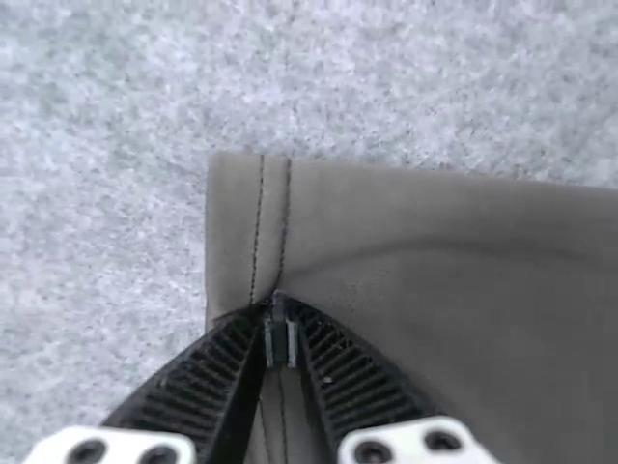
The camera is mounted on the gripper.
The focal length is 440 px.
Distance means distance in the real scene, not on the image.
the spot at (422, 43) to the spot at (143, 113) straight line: 76 mm.
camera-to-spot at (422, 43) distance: 116 mm.
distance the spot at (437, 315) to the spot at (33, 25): 131 mm.
